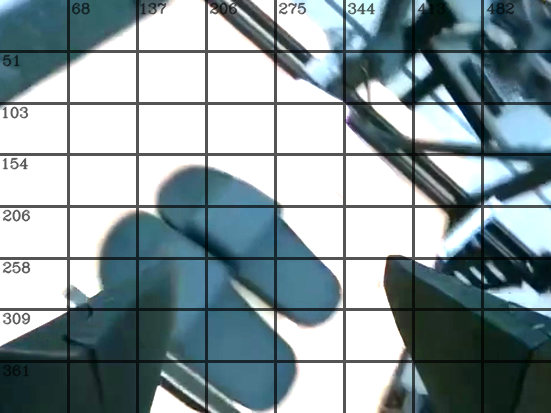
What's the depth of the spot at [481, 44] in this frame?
49.0 centimetres
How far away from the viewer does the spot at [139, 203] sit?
54.0 centimetres
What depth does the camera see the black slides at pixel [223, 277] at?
35.3 centimetres
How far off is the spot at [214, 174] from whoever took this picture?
40.7 centimetres
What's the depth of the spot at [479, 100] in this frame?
90.7 centimetres
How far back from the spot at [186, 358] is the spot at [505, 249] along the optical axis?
49.0 centimetres
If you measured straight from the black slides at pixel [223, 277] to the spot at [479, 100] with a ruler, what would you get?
83.2 centimetres
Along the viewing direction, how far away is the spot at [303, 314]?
40.1 centimetres
